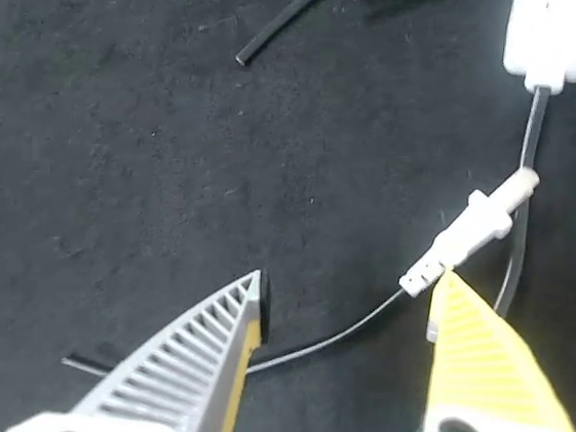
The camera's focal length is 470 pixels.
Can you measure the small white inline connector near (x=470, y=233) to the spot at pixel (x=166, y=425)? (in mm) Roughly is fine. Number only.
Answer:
109
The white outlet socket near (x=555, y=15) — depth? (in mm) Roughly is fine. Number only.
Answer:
155
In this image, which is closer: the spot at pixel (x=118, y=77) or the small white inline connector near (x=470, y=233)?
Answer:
small white inline connector near (x=470, y=233)
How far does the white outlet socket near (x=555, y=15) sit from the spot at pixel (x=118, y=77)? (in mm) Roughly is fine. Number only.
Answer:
171
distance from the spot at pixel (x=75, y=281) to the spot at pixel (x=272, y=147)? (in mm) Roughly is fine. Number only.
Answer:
93
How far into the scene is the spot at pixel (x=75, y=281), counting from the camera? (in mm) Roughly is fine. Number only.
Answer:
185
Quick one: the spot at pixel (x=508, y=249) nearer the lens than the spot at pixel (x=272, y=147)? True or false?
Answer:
True.
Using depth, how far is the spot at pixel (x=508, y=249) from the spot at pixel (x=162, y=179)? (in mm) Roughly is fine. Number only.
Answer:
131
